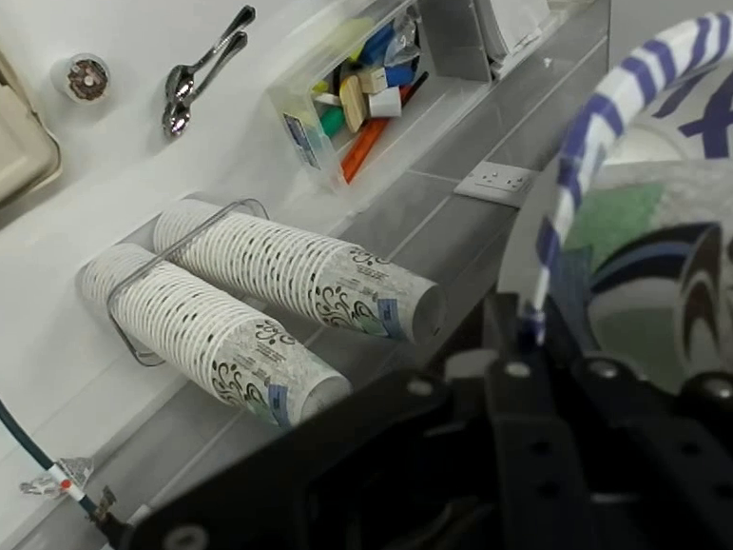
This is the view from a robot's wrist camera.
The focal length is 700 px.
Input: Not the pixel distance, the real one: how far is pixel [248, 255] from pixel [660, 7]?
Output: 20.6in
Input: In this picture, how far from the camera is pixel [319, 61]?
Output: 36.5in
Input: If I drew a straight line from pixel [153, 465] to pixel [218, 413], how long would it be?
Output: 3.3in
Input: what is distance of pixel [248, 255] to the camera
Output: 29.1in
